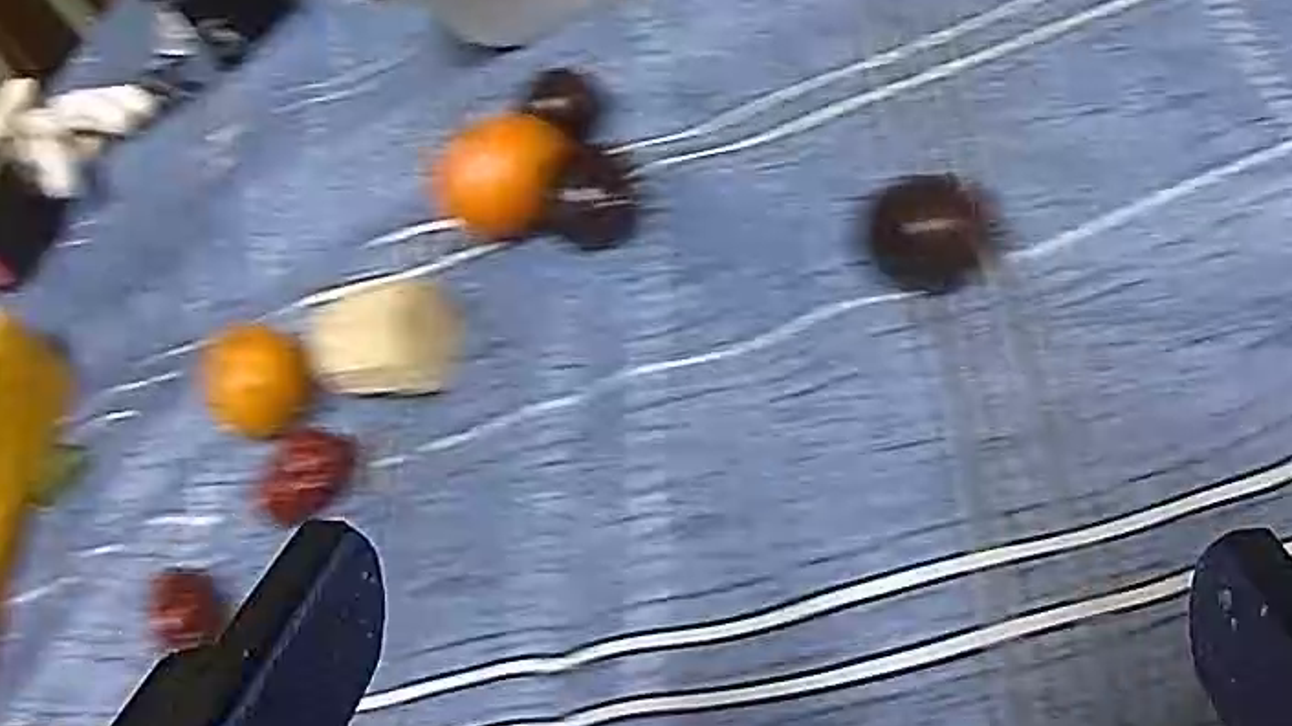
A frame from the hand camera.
Input: Which side of the orange seen at 253,378, left or right in the camera view, faces away from the dark fruit seen at 926,228?
Output: left
Input: Would the orange seen at 253,378 mostly fit inside a crop of the image's right half?
Output: no
Input: Which way must the camera pan, left or right, for the dark fruit seen at 926,228 to leave the frame without ever passing the middle?
Output: left
Input: If you crop this photo a little at a time from the bottom edge, which of the dark fruit seen at 926,228 or the orange seen at 253,378 gets cut off first?
Output: the orange
